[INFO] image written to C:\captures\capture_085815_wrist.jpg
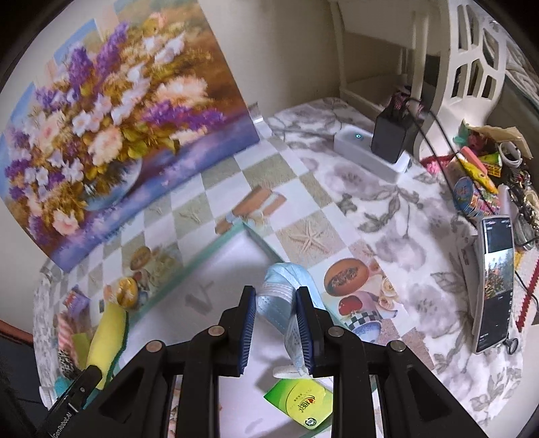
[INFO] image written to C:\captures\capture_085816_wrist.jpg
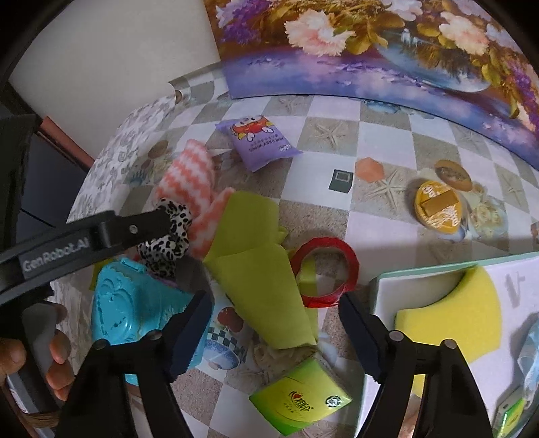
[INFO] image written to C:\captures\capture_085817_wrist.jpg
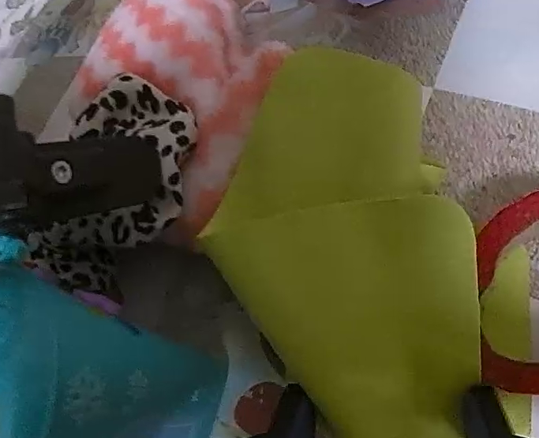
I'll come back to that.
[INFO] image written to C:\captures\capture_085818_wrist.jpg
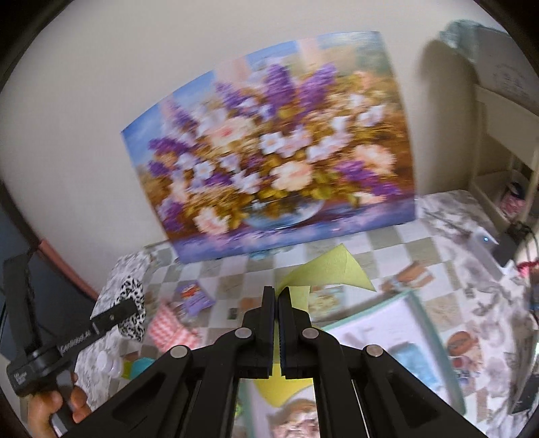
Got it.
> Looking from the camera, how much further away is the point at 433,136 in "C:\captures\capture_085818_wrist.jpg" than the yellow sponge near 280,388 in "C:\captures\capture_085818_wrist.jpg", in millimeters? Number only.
96
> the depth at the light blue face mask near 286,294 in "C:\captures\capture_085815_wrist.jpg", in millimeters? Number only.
125
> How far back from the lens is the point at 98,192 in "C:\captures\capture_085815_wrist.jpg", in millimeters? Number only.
275
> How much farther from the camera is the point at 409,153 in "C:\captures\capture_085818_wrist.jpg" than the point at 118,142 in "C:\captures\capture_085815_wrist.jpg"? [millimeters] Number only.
58
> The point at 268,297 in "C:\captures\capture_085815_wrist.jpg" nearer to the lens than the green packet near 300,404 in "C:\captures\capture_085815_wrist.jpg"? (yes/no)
Yes
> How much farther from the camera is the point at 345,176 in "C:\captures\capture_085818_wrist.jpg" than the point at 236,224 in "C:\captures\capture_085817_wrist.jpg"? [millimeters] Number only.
233
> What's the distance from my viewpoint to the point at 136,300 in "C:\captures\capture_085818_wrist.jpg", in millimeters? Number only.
181
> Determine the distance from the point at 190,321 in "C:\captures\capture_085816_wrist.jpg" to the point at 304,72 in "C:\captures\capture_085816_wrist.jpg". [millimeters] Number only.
304
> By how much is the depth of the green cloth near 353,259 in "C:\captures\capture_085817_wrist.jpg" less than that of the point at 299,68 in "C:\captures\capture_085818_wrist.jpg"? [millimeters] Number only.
154
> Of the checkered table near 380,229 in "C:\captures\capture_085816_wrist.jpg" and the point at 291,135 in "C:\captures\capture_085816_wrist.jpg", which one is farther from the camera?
point at 291,135 in "C:\captures\capture_085816_wrist.jpg"
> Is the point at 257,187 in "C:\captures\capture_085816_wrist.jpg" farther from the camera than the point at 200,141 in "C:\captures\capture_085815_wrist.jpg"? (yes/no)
No
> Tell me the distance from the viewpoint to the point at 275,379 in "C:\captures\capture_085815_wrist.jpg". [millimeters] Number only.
180
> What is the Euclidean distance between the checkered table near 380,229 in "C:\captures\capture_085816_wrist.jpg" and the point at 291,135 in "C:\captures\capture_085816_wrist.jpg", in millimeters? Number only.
146
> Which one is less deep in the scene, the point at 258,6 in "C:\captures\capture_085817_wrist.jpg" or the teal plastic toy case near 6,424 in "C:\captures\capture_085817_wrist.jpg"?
teal plastic toy case near 6,424 in "C:\captures\capture_085817_wrist.jpg"
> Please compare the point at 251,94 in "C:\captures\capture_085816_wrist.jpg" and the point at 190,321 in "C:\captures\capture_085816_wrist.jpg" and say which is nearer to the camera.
point at 190,321 in "C:\captures\capture_085816_wrist.jpg"
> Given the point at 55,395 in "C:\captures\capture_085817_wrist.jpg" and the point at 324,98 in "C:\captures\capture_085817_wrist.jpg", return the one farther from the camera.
point at 324,98 in "C:\captures\capture_085817_wrist.jpg"
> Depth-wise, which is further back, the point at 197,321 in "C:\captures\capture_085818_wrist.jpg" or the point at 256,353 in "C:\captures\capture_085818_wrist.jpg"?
point at 197,321 in "C:\captures\capture_085818_wrist.jpg"
